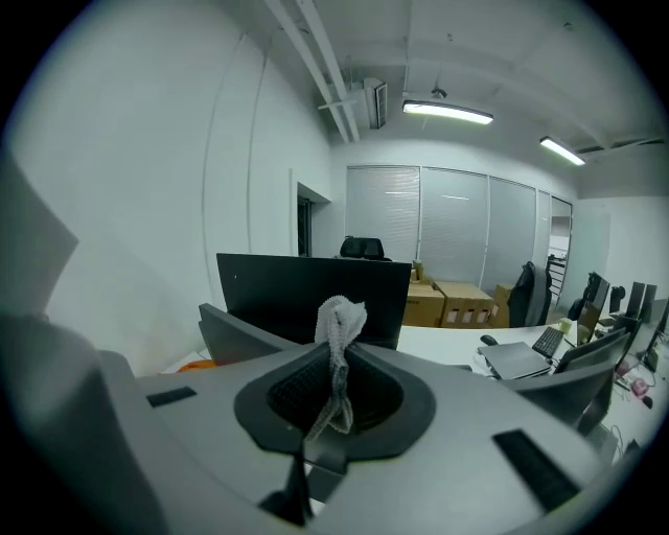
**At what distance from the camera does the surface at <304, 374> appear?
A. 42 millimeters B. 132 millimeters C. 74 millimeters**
C

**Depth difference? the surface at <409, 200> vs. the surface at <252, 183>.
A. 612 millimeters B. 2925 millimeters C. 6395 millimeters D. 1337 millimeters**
D

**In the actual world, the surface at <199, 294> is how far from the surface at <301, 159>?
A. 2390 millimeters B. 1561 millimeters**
B

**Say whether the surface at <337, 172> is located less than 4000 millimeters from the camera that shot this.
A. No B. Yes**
B

